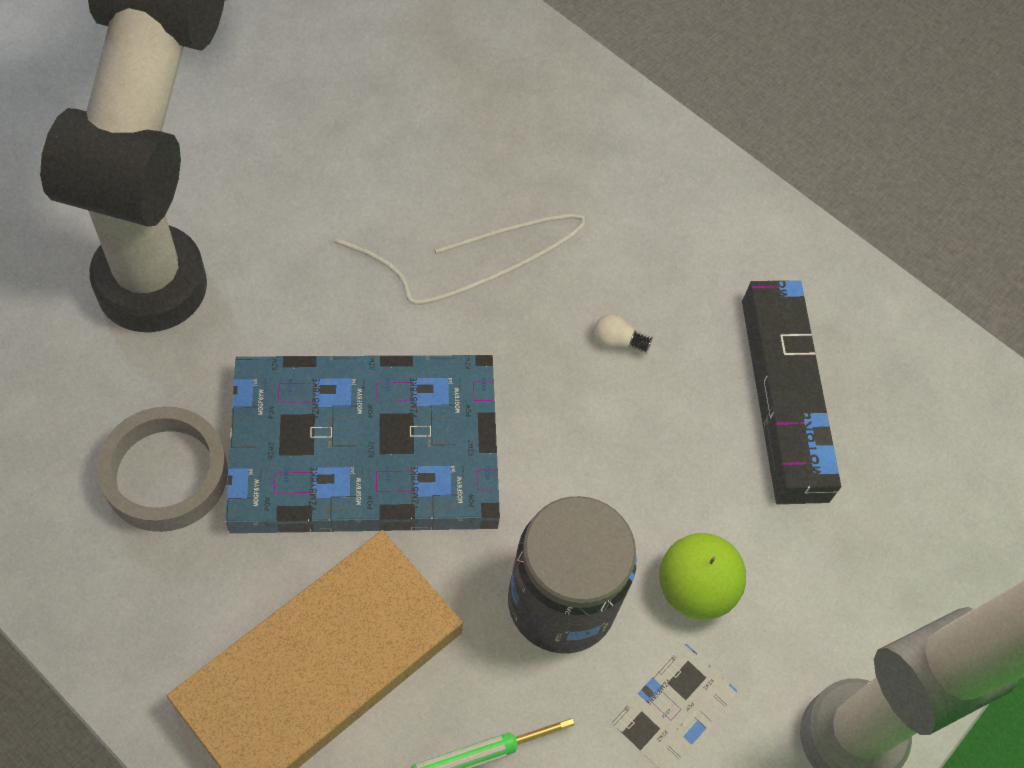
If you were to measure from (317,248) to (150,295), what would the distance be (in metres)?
0.153

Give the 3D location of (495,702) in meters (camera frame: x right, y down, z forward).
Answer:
(-0.012, 0.237, 0.947)

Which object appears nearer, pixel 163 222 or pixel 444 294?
pixel 163 222

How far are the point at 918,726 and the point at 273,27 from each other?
0.865m

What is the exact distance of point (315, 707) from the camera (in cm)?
90.7

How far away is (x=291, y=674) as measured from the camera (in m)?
0.916

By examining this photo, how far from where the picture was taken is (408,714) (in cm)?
93.8

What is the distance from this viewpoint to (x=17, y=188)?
1127 millimetres

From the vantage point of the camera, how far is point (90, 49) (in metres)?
1.206

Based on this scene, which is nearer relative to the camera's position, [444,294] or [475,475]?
[475,475]

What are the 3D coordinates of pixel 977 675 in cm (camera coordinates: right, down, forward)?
(26.0, 16.3, 71.1)

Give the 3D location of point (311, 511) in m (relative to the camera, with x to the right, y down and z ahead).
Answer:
(-0.154, 0.098, 0.980)

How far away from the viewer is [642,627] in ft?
3.222

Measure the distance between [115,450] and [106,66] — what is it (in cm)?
29.2

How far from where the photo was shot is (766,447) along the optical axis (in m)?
1.061

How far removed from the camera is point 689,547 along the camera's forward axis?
956 millimetres

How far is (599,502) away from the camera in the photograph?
0.897 meters

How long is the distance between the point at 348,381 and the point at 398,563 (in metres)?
0.163

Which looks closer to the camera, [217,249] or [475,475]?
[475,475]

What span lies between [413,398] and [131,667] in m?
0.296

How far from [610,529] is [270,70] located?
0.593 metres
